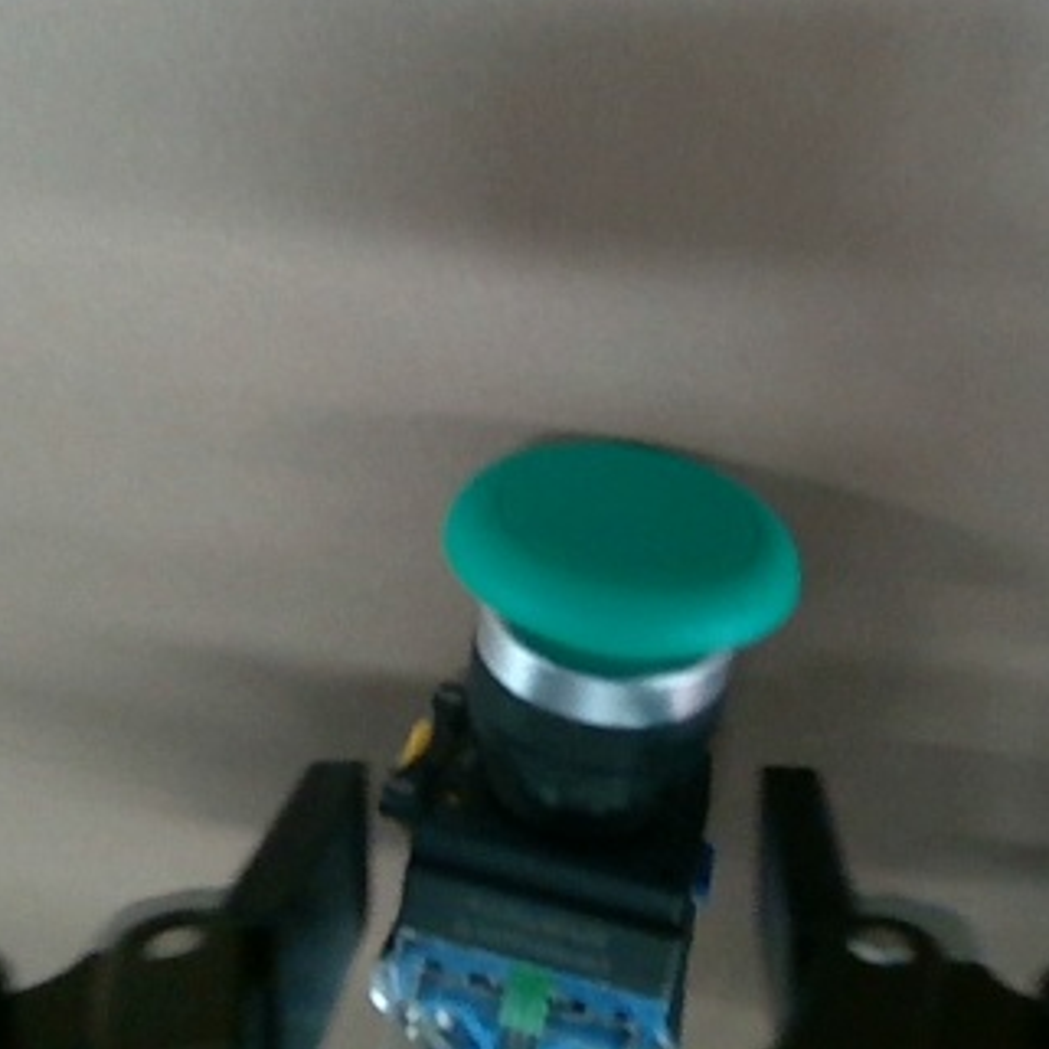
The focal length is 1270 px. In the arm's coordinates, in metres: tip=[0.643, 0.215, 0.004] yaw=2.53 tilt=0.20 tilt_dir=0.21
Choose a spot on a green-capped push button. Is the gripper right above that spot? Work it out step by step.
Green-capped push button: pixel (625, 560)
Where the gripper would land: (568, 837)
Error right in the picture ~ 0.011 m
Error up in the picture ~ 0.048 m
Picture right, in the arm's axes = (cos(yaw), sin(yaw)) = (cos(2.53), sin(2.53)) = (-0.819, 0.574)
Picture up, in the arm's axes = (-sin(yaw), cos(yaw)) = (-0.574, -0.819)
Move = error right * picture right + error up * picture up = 0.011 * (-0.819, 0.574) + 0.048 * (-0.574, -0.819) = (-0.037, -0.033) m
Goal = tip + move = (0.643, 0.215) + (-0.037, -0.033) = (0.606, 0.182) m
Distance to move = sqrt((-0.037)**2 + (-0.033)**2) = 0.050 m
Lined up (within 0.02 m)? 0.050 >= 0.02, so no
